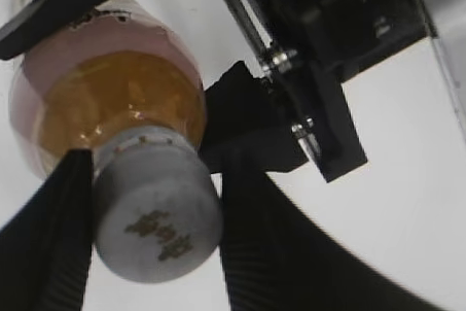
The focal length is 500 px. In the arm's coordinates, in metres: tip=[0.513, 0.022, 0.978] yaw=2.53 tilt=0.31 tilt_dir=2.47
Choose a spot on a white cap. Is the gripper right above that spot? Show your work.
White cap: pixel (158, 218)
Spot straight below the gripper: (159, 191)
Gap right in the image ≈ -0.004 m
Gap up in the image ≈ 0.004 m
Image right, in the arm's axes = (cos(yaw), sin(yaw)) = (cos(2.53), sin(2.53)) = (-0.819, 0.574)
Image up, in the arm's axes = (-sin(yaw), cos(yaw)) = (-0.574, -0.819)
Move = gap right * image right + gap up * image up = -0.004 * (-0.819, 0.574) + 0.004 * (-0.574, -0.819) = (0.001, -0.006) m
New position = tip + move = (0.513, 0.022) + (0.001, -0.006) = (0.514, 0.016) m
Length of the move = sqrt(0.001^2 + (-0.006)^2) = 0.006 m
Lined up (within 0.02 m)? 0.006 < 0.02, so yes
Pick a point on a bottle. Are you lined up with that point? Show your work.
Bottle: pixel (105, 90)
Spot straight below the gripper: (159, 191)
Gap right in the image ≈ -0.005 m
Gap up in the image ≈ 0.015 m
Image right, in the arm's axes = (cos(yaw), sin(yaw)) = (cos(2.53), sin(2.53)) = (-0.819, 0.574)
Image up, in the arm's axes = (-sin(yaw), cos(yaw)) = (-0.574, -0.819)
Move = gap right * image right + gap up * image up = -0.005 * (-0.819, 0.574) + 0.015 * (-0.574, -0.819) = (-0.005, -0.015) m
New position = tip + move = (0.513, 0.022) + (-0.005, -0.015) = (0.508, 0.007) m
Length of the move = sqrt((-0.005)^2 + (-0.015)^2) = 0.016 m
Lined up (within 0.02 m)? 0.016 < 0.02, so yes
